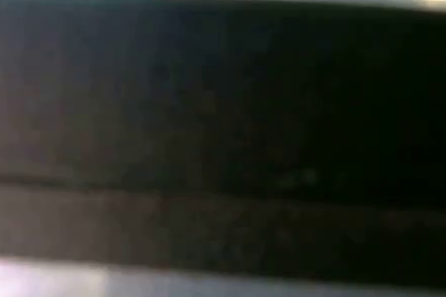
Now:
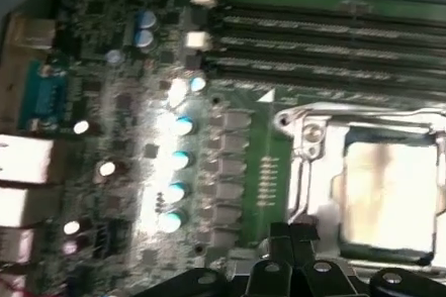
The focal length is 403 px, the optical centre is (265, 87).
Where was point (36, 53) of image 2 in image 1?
out of view
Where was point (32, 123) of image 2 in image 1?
out of view
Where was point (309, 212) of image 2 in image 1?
out of view
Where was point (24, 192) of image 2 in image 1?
out of view
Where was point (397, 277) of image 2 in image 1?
on the gripper
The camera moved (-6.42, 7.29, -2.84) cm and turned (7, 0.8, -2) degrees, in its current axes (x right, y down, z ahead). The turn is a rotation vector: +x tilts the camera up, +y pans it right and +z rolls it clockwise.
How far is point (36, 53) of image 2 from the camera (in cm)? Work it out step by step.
In image 1: out of view, so can't triangulate
Depth ~ 17.8 cm
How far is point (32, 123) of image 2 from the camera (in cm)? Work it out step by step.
In image 1: out of view, so can't triangulate
Depth ~ 18.0 cm
